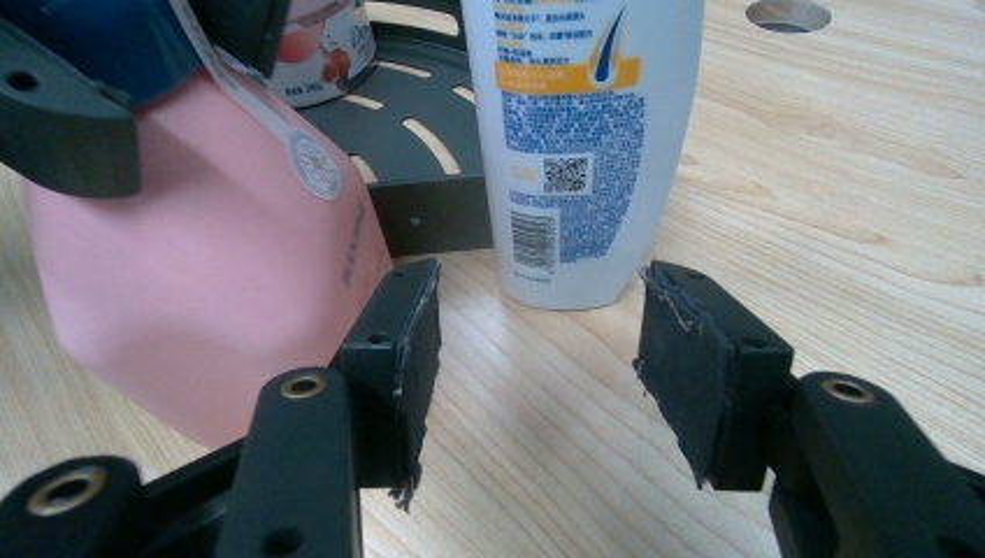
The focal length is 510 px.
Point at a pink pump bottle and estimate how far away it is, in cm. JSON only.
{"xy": [214, 263], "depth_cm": 9.8}
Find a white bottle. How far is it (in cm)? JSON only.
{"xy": [584, 63], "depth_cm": 11.8}
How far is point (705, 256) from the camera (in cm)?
20.8
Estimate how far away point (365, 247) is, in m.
0.14
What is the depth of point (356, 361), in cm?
7.3
